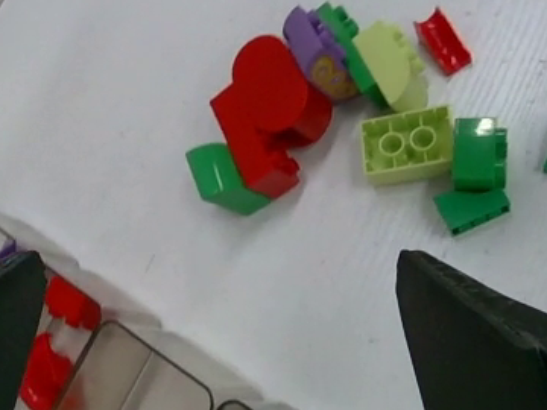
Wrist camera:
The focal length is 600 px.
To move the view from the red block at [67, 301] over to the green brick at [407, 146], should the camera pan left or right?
right
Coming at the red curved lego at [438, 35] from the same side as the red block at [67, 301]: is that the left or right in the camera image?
left
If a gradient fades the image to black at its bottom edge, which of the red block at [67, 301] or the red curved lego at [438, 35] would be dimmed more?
the red block
